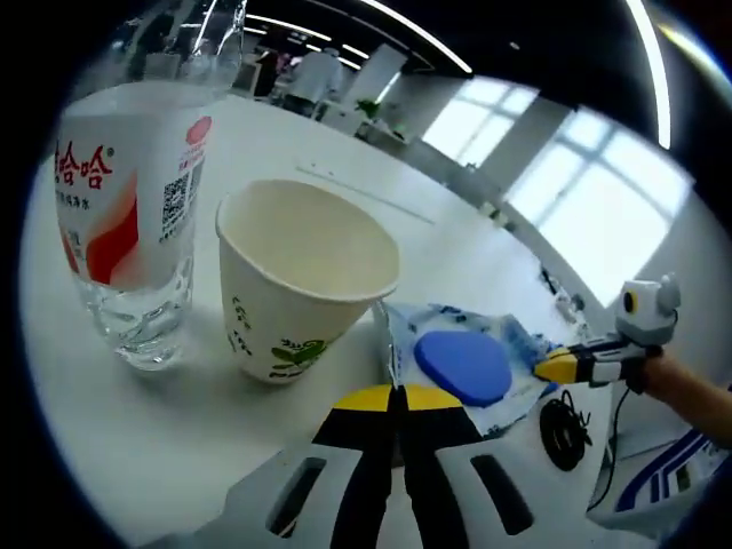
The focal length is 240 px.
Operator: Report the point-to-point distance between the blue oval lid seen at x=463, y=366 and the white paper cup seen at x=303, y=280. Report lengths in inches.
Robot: Approx. 5.4 in.
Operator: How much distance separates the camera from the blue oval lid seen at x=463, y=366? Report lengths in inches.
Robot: Approx. 7.0 in.
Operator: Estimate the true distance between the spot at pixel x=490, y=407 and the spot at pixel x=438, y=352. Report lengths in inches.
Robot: Approx. 2.5 in.
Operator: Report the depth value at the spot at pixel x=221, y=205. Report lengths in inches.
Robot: Approx. 2.3 in.
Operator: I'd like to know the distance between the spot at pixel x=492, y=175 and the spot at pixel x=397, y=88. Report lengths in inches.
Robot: Approx. 150.1 in.
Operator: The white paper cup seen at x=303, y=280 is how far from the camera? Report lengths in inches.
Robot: Approx. 4.6 in.
